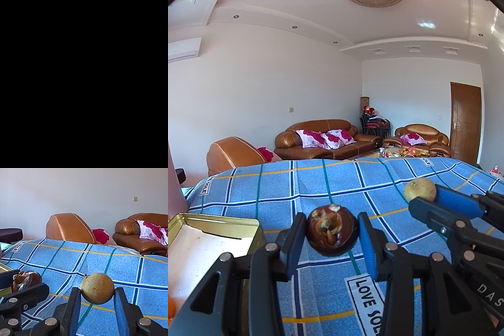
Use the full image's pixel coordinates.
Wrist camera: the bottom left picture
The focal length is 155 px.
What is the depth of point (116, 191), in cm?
265.1
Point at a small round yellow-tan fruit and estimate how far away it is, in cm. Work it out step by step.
Location: (97, 288)
Edges: (94, 272), (99, 304)
Apparent span = √((99 - 94)² + (304 - 272)²) = 32 px
True span ≈ 2.5 cm
Depth = focal length · true span / apparent span = 155 · 2.5 / 32 = 12.1 cm
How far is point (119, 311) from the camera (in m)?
0.092
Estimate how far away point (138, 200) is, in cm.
282.6
